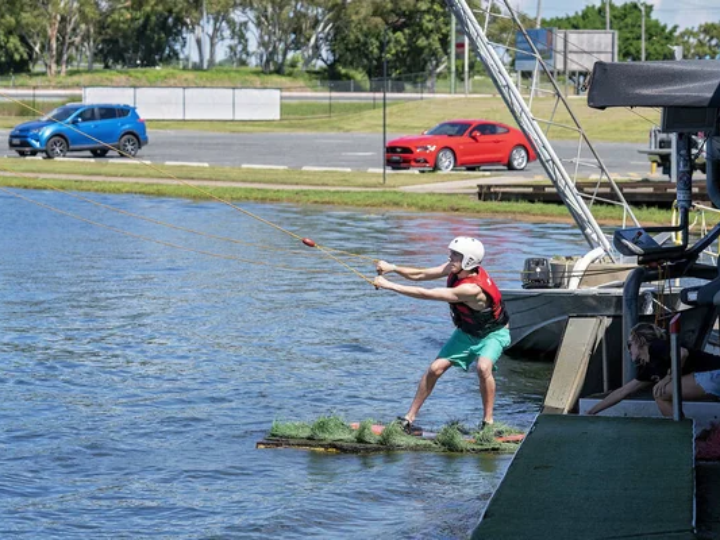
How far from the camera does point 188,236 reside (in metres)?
26.2

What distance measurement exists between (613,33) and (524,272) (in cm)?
4579

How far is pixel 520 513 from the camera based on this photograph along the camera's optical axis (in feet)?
25.9

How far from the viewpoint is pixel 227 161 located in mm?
43928

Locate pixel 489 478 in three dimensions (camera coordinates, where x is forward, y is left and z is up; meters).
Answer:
(10.63, -0.95, -1.53)

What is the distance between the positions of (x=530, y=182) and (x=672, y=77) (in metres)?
25.6

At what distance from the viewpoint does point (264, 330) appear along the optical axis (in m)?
16.9

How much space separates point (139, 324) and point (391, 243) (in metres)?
8.50

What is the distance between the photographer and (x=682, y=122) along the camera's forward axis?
412 inches

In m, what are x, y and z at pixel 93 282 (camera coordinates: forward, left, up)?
(20.41, 3.76, -0.18)

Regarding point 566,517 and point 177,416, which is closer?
point 566,517

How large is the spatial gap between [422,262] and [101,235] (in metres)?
6.98

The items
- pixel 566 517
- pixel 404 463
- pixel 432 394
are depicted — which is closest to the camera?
pixel 566 517

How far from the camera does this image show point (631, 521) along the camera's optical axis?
7790mm

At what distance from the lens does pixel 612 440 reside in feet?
30.6

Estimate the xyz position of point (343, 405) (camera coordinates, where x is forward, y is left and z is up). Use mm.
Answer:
(13077, 147, -1227)

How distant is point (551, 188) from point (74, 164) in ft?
50.7

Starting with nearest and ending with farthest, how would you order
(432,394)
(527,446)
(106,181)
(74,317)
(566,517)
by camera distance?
(566,517) → (527,446) → (432,394) → (74,317) → (106,181)

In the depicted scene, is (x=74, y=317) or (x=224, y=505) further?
(x=74, y=317)

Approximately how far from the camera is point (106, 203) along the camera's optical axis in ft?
103

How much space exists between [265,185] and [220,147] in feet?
55.8

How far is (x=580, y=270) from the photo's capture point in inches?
590

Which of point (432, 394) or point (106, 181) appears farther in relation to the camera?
point (106, 181)
